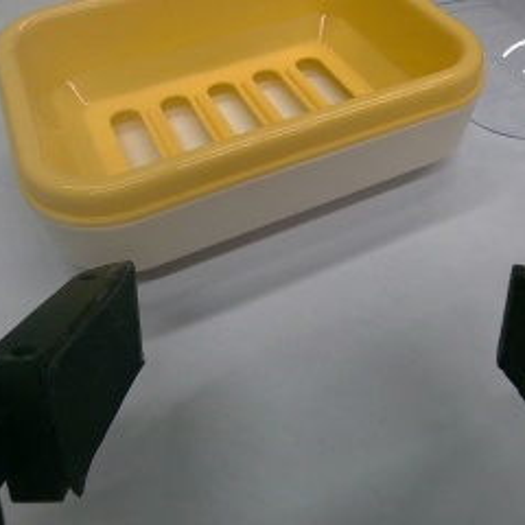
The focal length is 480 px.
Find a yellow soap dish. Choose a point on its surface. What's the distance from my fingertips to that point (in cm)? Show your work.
Where the fingertips would meet: at (314, 294), depth ≈ 11.4 cm
Yellow soap dish: at (206, 114), depth ≈ 16.0 cm
Forward = object depth − fingertip depth = 16.0 − 11.4 = 4.6 cm
Right of the fingertips ≈ -3.2 cm
Down from the fingertips ≈ -5.7 cm
Total distance = √(forward² + right² + down²) = √(4.6² + (-3.2)² + (-5.7)²) = 8.0 cm
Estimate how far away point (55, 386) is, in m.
0.06
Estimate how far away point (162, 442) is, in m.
0.11
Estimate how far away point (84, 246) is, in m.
0.11
